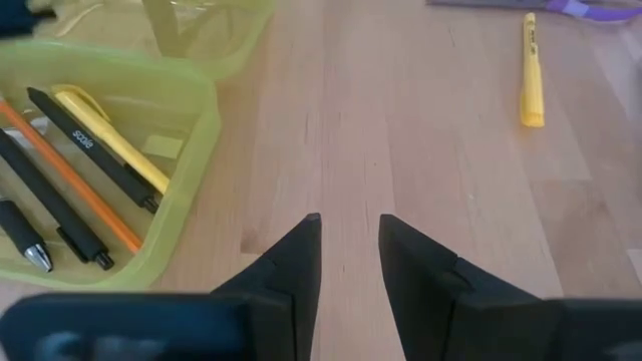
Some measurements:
1. Is the orange pencil at (x=54, y=158) more or less of a hazard to an arm working on the left side of the view than to one on the right?
More
2. In a NumPy image array indexed as img[row, col] with row 0 at the top, is the row index of the black pen at (x=138, y=192) smaller than that of the yellow pen at (x=532, y=105)?
No
3. With the photo rotated by one half turn, is the yellow pen at (x=532, y=105) to the right or left of the black pen at (x=138, y=192)?
Left
4. If the orange pencil at (x=54, y=158) and the yellow pen at (x=532, y=105) are sorted by x with reverse=False, which ends up last, the yellow pen at (x=532, y=105) or the orange pencil at (x=54, y=158)?
The yellow pen
